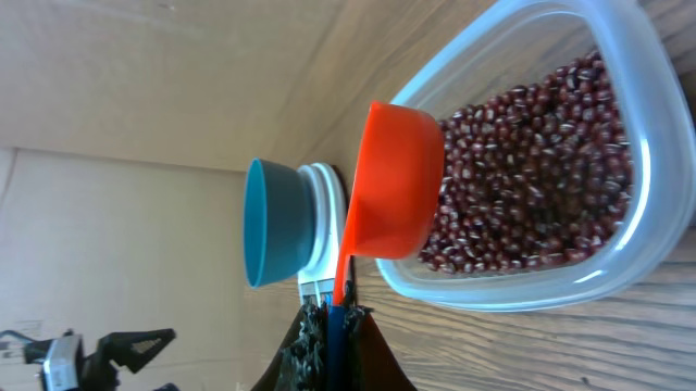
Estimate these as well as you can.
Operator: Tell me the depth offset from pixel (x=572, y=149) to pixel (x=193, y=214). Answer in a sentence.
Robot: The offset in depth of pixel (x=193, y=214) relative to pixel (x=572, y=149) is 98.8 cm.
Operator: Tell me the distance between pixel (x=266, y=68) and pixel (x=122, y=76). Answer in a sentence.
Robot: Measured point to point, pixel (x=266, y=68) and pixel (x=122, y=76) are 27.4 cm apart.
Operator: Note to self: check how much farther pixel (x=266, y=68) is from the camera than pixel (x=414, y=85). Answer in a sentence.
Robot: From the viewpoint, pixel (x=266, y=68) is farther than pixel (x=414, y=85) by approximately 44.6 cm.
Operator: how far pixel (x=49, y=352) from pixel (x=193, y=214)
Answer in a sentence.
Robot: The real-world distance between pixel (x=49, y=352) and pixel (x=193, y=214) is approximately 81.5 cm.
Operator: Measured from the camera, is pixel (x=622, y=19) farther than pixel (x=122, y=76)?
Robot: no
Operator: Work out how far pixel (x=414, y=85) is from pixel (x=572, y=149). Answer in a sentence.
Robot: In the real scene, pixel (x=414, y=85) and pixel (x=572, y=149) are separated by 8.3 cm, point to point.
Operator: is pixel (x=49, y=352) further away than 70 cm from cam
Robot: no
